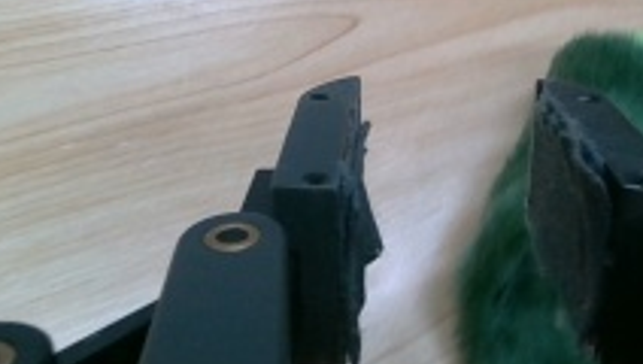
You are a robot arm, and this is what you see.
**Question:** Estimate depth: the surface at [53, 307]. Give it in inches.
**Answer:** 5.0

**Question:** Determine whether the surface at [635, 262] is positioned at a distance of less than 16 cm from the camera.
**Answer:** yes

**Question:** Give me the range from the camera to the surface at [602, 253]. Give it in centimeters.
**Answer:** 7.7

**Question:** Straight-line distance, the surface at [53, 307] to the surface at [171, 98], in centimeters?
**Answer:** 5.0

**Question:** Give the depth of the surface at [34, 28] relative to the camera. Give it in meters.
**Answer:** 0.153

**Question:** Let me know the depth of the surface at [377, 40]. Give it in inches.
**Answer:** 6.6

